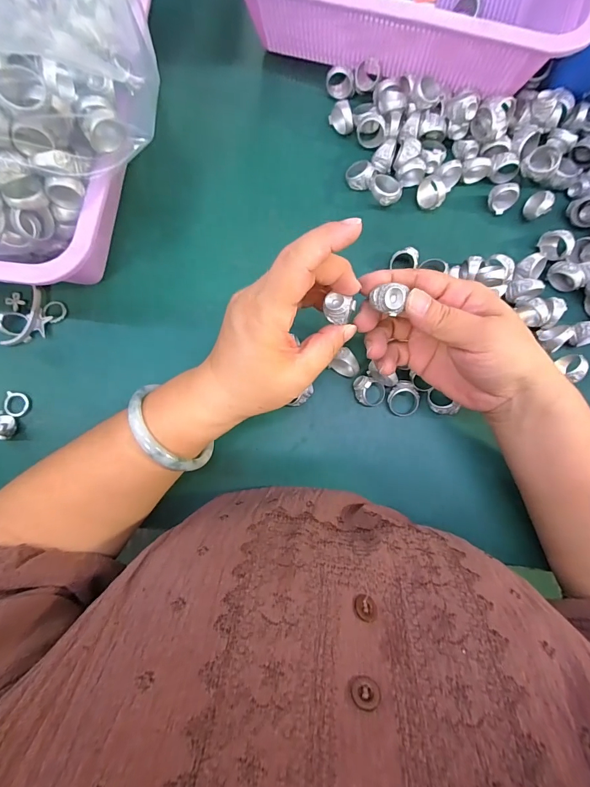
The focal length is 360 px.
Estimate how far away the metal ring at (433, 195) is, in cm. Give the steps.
Endpoints: (431, 175), (431, 210)
Actual size: about 3.2 cm
Size in the image = 210 - 175 = 35 px
Depth = focal length * actual size / size in the image = 360 * 3.2 / 35 = 32.9 cm
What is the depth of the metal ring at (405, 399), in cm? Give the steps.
Endpoints: (403, 381), (403, 417)
Actual size: about 3.0 cm
Size in the image = 417 - 381 = 36 px
Depth = focal length * actual size / size in the image = 360 * 3.0 / 36 = 30.0 cm
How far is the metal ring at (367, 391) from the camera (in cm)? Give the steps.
Endpoints: (353, 391), (385, 391)
Actual size: about 2.7 cm
Size in the image = 385 - 353 = 32 px
Depth = focal length * actual size / size in the image = 360 * 2.7 / 32 = 30.4 cm
